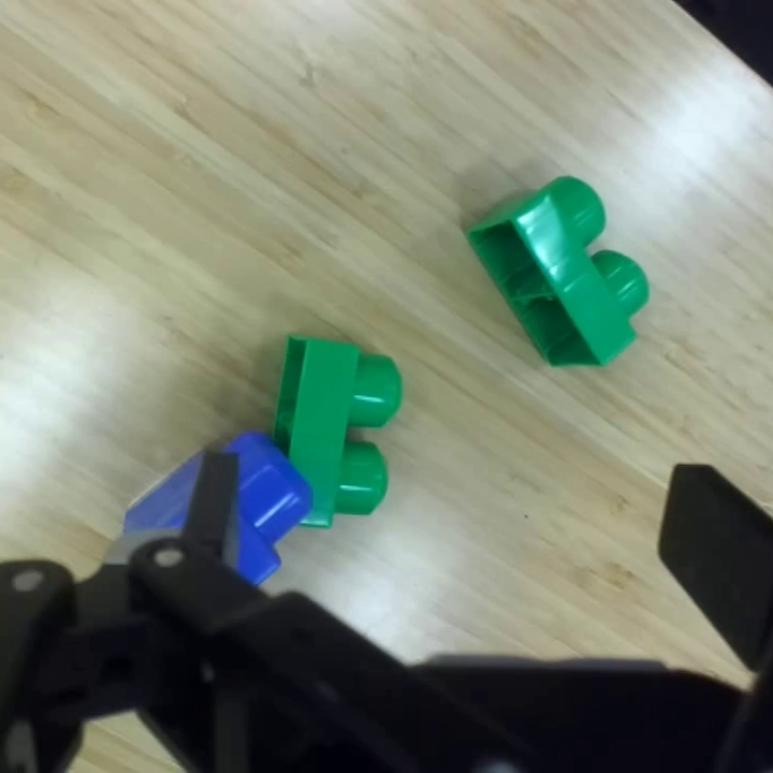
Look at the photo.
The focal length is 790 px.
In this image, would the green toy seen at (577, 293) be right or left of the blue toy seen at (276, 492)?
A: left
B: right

B: right

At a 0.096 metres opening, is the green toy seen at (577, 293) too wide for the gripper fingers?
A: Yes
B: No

B: No

